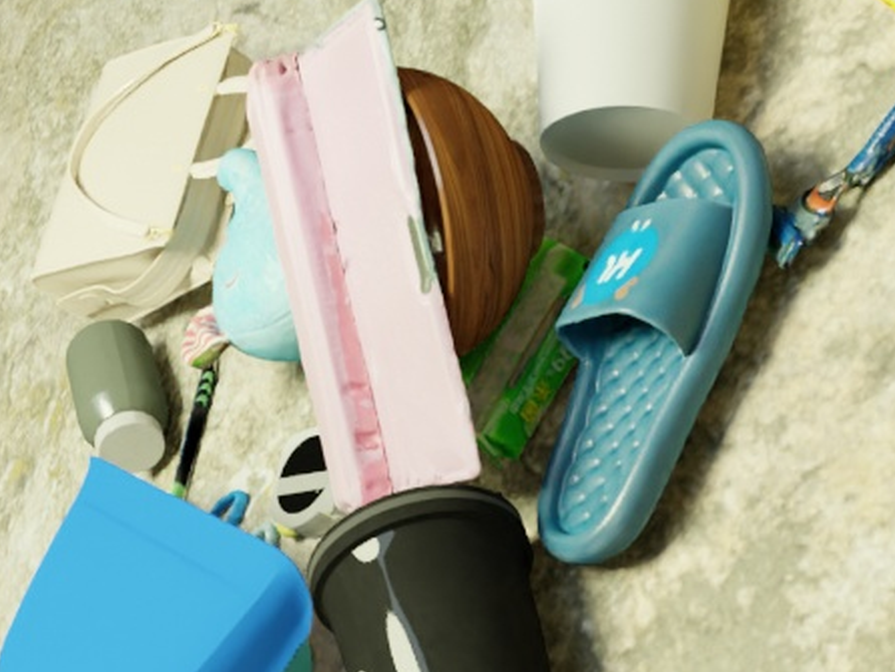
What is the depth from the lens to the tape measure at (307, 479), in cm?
103.4
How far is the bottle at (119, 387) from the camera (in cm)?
120.8
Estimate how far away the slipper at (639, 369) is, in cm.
84.3
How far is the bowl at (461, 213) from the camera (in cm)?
90.2
